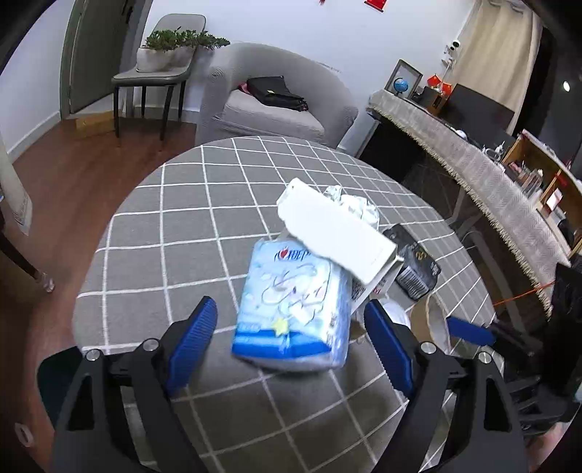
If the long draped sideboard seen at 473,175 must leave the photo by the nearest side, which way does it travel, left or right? Right
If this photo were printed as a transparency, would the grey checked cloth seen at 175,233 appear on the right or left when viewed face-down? Right
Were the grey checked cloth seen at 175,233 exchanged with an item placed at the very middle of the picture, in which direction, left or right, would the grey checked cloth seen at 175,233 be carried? Right
